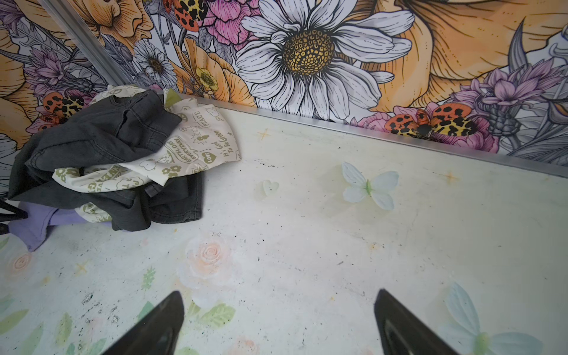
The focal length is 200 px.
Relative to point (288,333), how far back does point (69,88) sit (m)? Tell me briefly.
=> About 0.278 m.
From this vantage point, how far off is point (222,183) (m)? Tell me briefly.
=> Estimated at 0.417 m.
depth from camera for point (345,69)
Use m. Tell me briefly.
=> About 0.374 m from the camera.
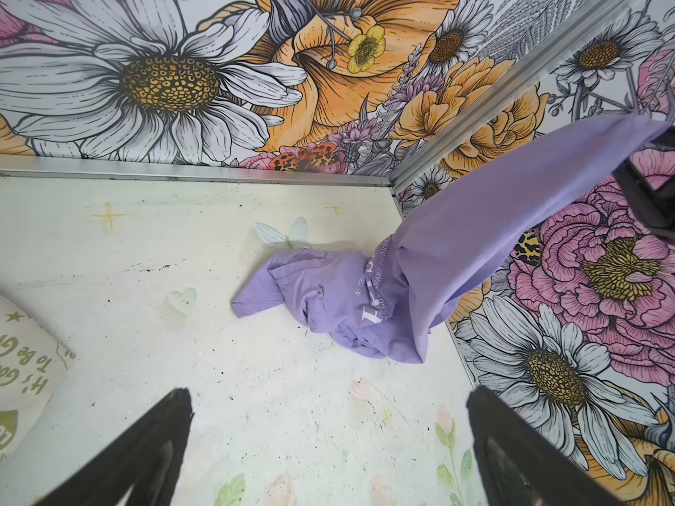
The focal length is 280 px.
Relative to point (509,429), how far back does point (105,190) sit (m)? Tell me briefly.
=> About 0.281 m.
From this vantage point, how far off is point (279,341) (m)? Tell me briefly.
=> Estimated at 0.422 m.
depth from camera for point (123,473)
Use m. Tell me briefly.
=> About 0.066 m from the camera.
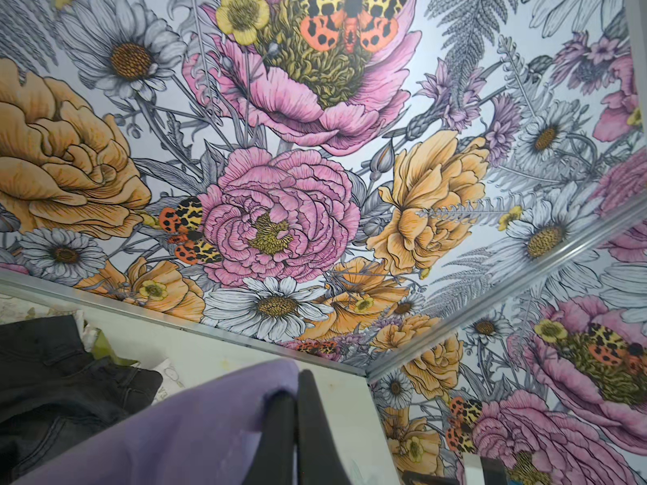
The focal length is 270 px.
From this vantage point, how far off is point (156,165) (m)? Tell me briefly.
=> Estimated at 0.405 m.
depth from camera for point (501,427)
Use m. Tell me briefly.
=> About 0.800 m from the camera.
